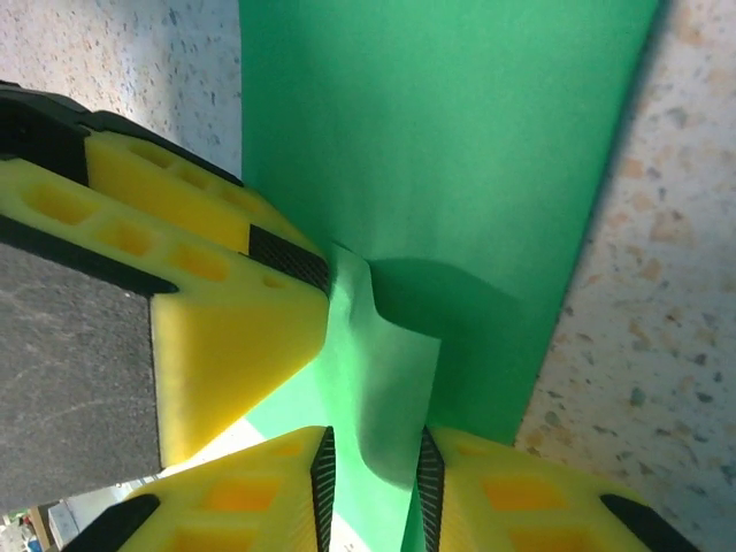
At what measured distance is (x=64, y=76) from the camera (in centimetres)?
21.5

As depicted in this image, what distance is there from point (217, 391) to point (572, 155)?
0.07 metres

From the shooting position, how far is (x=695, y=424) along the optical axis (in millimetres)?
66

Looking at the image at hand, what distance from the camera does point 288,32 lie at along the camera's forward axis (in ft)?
0.34

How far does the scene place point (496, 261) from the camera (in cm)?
8.2

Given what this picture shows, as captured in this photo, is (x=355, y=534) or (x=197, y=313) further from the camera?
(x=355, y=534)

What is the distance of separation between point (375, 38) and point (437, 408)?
3.10 inches

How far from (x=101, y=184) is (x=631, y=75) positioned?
0.10m

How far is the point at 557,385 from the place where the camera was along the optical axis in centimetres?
8.0

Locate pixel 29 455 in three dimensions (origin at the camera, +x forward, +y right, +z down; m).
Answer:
(0.072, -0.055, 0.028)

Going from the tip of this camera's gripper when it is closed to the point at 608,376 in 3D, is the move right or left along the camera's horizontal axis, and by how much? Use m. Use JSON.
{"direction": "right", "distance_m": 0.038}

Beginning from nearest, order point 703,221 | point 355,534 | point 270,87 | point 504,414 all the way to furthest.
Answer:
point 703,221 → point 504,414 → point 270,87 → point 355,534

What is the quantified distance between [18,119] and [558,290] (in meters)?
0.11

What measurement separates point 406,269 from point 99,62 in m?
0.17

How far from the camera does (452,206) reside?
8.5cm

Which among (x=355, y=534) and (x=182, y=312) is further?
(x=355, y=534)

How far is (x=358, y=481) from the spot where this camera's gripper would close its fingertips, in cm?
4.2

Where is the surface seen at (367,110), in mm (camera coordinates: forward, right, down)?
(93, 0, -35)

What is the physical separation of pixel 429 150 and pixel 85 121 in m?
0.08

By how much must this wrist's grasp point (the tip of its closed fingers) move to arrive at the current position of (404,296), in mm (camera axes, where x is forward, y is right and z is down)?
(6, 6, -31)

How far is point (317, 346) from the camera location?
0.326 ft

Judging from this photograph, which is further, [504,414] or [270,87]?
[270,87]

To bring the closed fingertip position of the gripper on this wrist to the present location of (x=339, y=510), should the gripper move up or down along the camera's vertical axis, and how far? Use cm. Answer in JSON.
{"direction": "down", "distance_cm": 3.7}

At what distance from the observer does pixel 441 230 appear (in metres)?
0.09

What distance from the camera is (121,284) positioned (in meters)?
0.06

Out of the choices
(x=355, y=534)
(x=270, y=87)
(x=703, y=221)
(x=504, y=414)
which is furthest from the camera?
(x=355, y=534)

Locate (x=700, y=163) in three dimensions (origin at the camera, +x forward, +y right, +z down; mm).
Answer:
(58, 43, -15)
